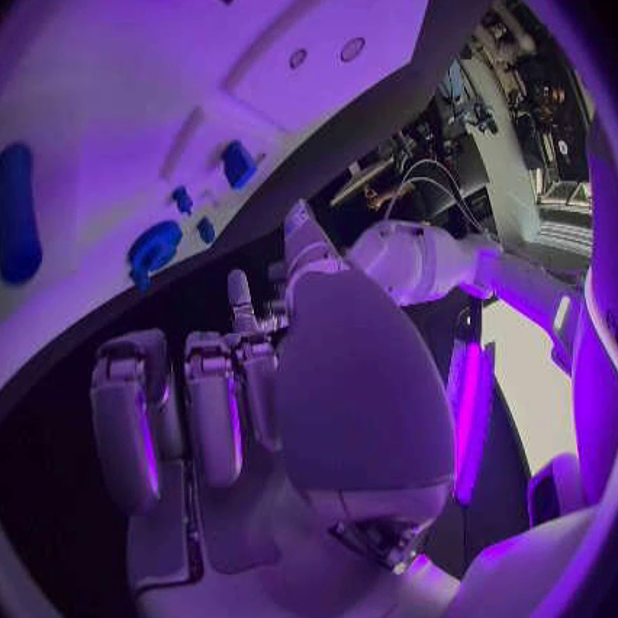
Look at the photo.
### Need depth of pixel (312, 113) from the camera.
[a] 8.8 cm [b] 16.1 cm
b

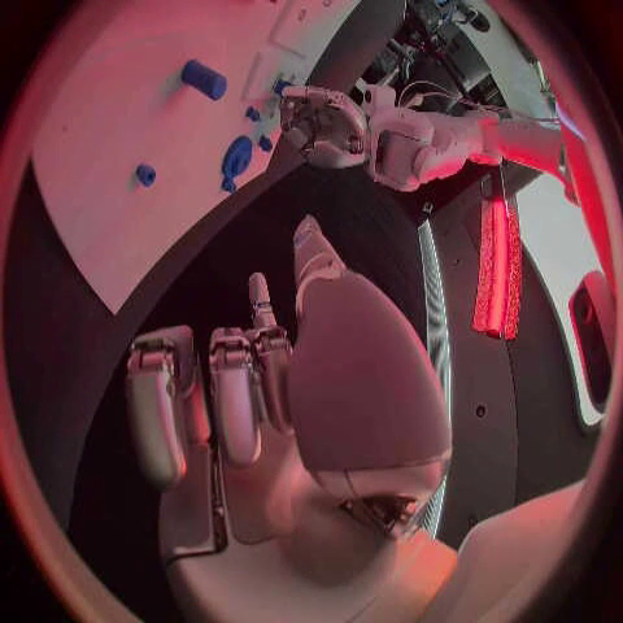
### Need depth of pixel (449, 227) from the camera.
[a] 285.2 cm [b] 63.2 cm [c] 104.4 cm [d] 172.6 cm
d

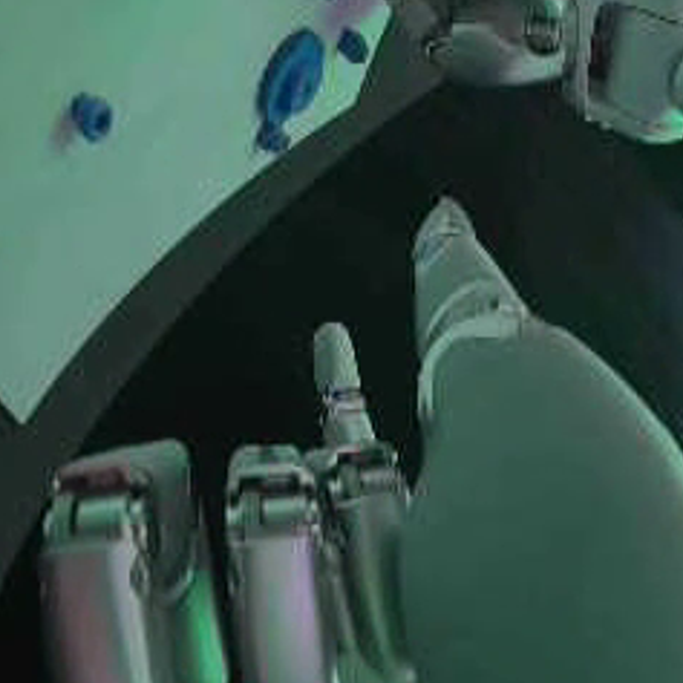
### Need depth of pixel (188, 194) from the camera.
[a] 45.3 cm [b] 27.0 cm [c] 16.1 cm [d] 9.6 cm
b

